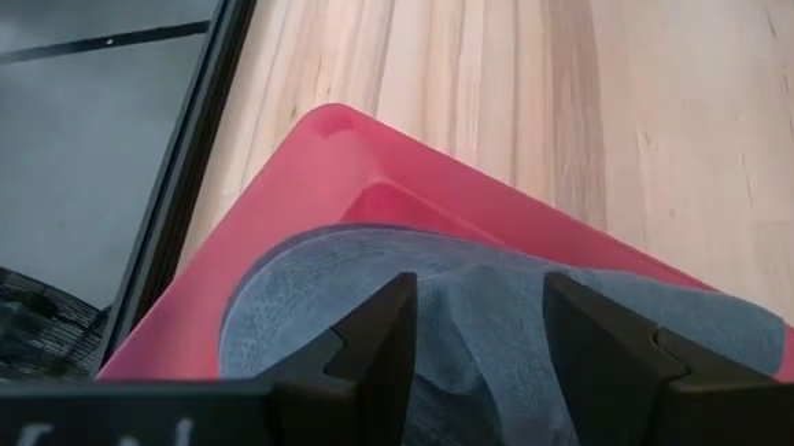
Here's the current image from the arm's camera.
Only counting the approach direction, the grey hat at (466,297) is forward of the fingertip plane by 2.5 cm.
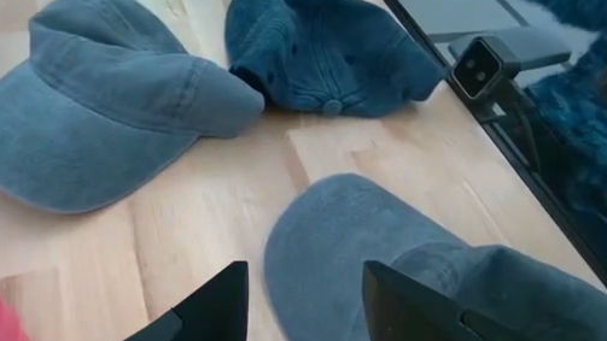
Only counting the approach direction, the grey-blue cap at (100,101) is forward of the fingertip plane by 18.0 cm.
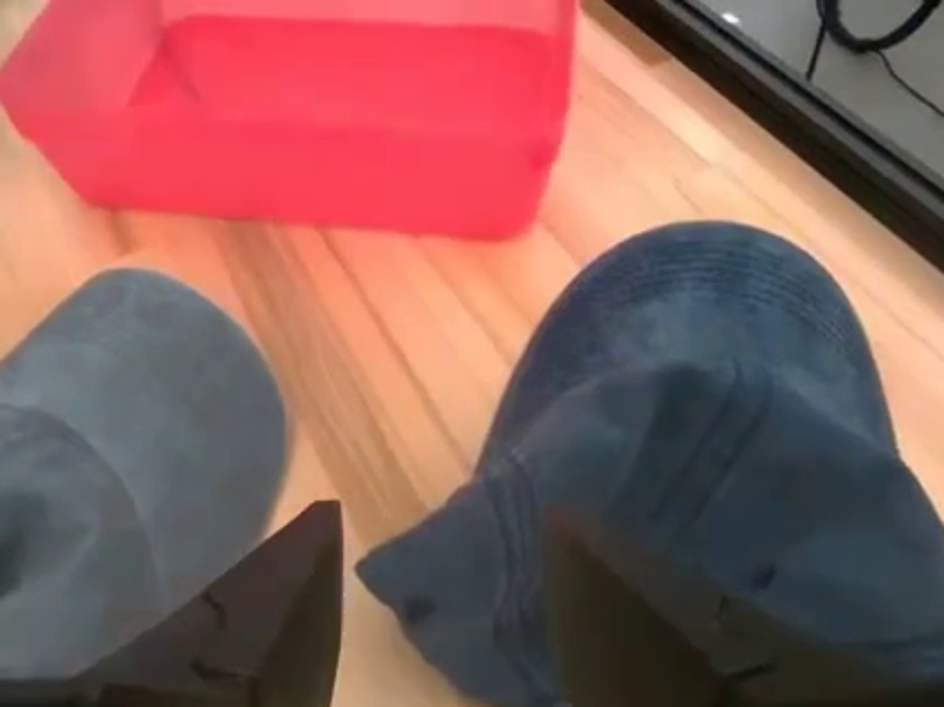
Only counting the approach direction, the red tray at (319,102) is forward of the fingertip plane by 34.3 cm.
